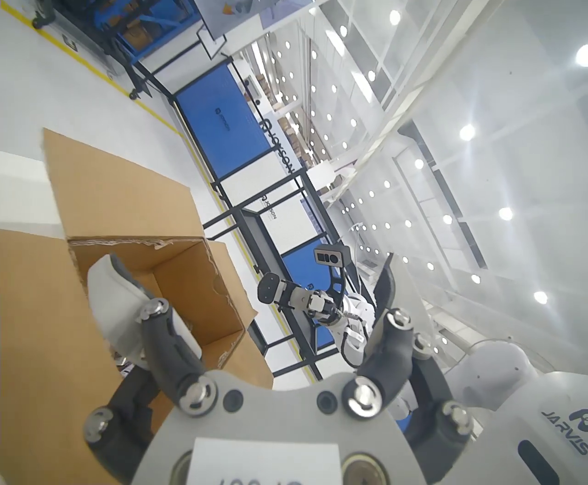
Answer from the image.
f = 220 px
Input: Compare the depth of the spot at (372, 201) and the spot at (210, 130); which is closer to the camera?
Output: Closer: the spot at (210, 130)
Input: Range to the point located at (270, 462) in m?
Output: 0.04 metres from the camera.
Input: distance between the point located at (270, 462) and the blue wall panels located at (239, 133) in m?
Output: Approximately 3.54 metres.
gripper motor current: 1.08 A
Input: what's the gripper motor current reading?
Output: 1.08 A
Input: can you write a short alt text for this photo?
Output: a tilted wrist-camera view of a gripper near an open cardboard box in a bright industrial hall, with another robot arm in the background.
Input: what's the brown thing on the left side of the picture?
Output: it's a cardboard box with its flaps open.
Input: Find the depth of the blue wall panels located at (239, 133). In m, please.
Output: The camera is 3.11 metres from the blue wall panels located at (239, 133).
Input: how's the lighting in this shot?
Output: bright, a bit washed out
